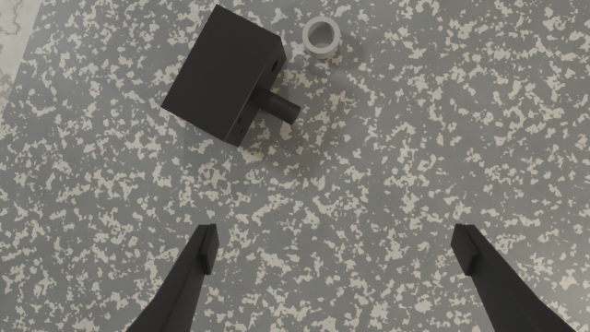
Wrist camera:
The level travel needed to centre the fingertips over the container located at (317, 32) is 13.8 centimetres.
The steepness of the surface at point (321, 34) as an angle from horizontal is 2 deg.
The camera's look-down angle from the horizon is 86 deg.
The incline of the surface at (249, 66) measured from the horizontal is 0 deg.
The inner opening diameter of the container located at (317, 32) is 2.2 centimetres.
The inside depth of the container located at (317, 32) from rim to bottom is 1.4 centimetres.
